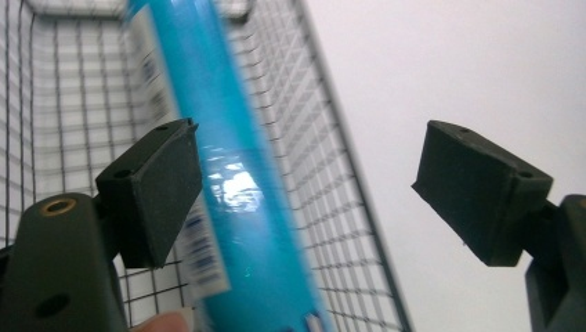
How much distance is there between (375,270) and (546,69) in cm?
35.0

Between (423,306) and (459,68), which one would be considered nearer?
(423,306)

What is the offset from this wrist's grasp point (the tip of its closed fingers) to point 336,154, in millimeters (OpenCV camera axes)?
(28, -5, 122)

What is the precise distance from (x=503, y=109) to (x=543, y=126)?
54mm

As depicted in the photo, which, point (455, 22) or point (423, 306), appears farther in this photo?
point (455, 22)

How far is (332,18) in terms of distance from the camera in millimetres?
280

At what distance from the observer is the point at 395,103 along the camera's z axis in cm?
26.7

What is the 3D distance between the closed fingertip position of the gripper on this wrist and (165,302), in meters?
0.12

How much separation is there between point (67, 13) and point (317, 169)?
0.659 ft

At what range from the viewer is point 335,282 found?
19.5 cm

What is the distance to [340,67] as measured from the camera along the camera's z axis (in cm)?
26.2

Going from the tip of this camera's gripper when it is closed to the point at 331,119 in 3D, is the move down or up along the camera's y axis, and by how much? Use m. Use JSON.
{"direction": "up", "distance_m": 0.032}

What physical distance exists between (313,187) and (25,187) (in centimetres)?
16.7

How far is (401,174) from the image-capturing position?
24.1cm

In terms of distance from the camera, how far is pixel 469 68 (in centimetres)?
31.8

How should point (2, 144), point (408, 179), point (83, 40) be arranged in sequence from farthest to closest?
point (408, 179) → point (83, 40) → point (2, 144)

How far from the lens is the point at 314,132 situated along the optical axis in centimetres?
23.1

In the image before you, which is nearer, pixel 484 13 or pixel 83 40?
pixel 83 40

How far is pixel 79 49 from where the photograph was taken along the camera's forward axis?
0.643ft

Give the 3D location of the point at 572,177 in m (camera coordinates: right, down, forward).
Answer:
(0.285, 0.012, 0.303)

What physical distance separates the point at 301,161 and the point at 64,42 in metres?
0.18

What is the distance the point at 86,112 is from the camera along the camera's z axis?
18.4 cm

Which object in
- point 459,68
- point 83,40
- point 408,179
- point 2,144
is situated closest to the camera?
point 2,144

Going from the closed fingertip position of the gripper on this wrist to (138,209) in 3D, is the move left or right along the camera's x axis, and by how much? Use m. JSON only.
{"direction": "left", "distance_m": 0.040}

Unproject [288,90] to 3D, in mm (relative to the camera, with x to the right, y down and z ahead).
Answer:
(-4, -59, 236)

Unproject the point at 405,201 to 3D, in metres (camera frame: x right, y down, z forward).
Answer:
(0.088, 0.027, 0.234)

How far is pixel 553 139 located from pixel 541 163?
4.5 cm
